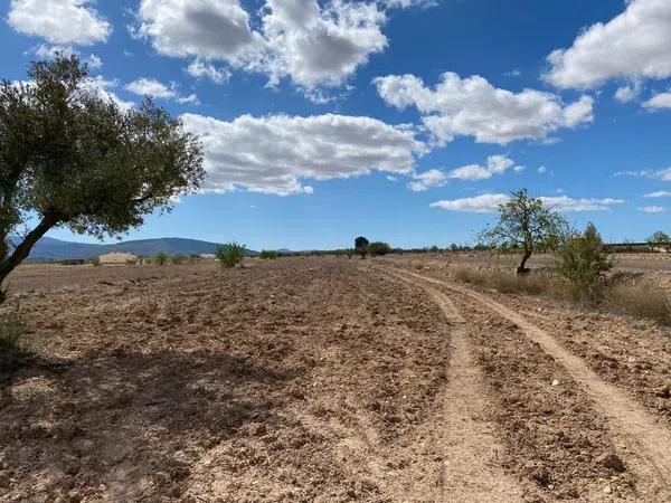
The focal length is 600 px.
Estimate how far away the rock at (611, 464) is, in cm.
568.2
